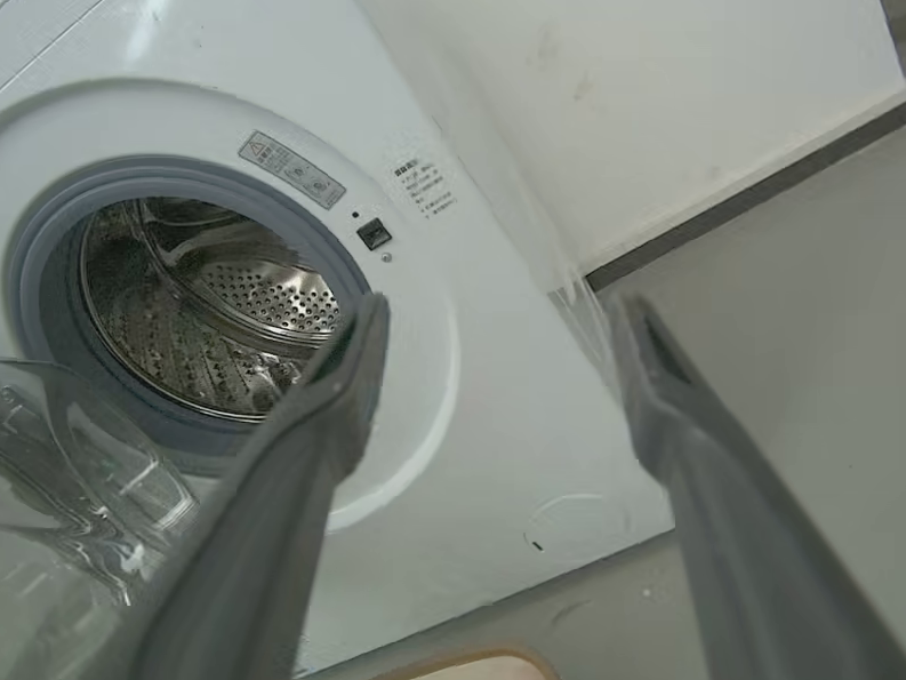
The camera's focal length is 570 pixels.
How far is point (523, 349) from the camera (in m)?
0.510
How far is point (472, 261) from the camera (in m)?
0.469
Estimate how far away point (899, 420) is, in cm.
61.4
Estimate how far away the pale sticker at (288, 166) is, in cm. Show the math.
Actual span ~ 8.1 cm
Endpoints: (248, 141), (339, 198)
Apparent span = sqrt((339 - 248)**2 + (198 - 141)**2) = 107 px
Depth = focal length * actual span / apparent span = 570 * 8.1 / 107 = 43.1 cm
